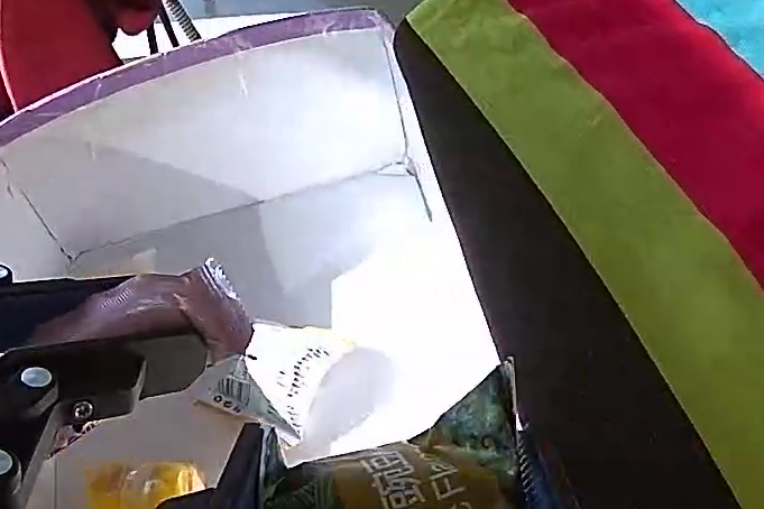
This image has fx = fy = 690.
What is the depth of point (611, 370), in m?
0.180
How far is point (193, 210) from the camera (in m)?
0.440
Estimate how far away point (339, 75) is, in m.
0.389
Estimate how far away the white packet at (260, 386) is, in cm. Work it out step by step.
True size ≈ 5.5 cm
Opposite edges: (242, 418), (296, 327)
Size in the image = √((296 - 242)² + (418 - 327)²) = 106 px
Distance from the camera = focal length · true size / size in the image = 690 · 5.5 / 106 = 35.8 cm
